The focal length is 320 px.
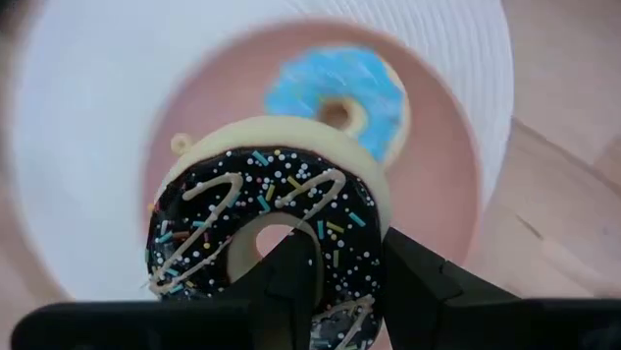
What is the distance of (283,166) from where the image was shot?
83mm

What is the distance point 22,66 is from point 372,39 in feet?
0.919

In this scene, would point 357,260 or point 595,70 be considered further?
point 595,70

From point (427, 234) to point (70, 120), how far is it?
10.48 inches

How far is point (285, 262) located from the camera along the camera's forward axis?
2.91 inches

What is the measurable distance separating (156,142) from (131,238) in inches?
2.70

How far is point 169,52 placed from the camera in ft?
0.752

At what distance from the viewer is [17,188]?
0.246m

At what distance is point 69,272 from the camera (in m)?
0.228

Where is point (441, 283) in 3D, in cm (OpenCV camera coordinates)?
(2.7, 2.2, 6.4)

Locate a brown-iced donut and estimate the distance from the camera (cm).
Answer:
(218, 230), 8.9 cm

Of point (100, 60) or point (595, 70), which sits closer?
point (595, 70)

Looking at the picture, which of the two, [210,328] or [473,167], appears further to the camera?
[473,167]

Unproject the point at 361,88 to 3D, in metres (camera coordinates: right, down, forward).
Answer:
(0.026, -0.043, 0.162)

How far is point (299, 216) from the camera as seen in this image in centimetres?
8.5

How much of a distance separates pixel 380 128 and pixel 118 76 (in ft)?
0.658

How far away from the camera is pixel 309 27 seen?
7.13 inches

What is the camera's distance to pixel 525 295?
6.62 inches
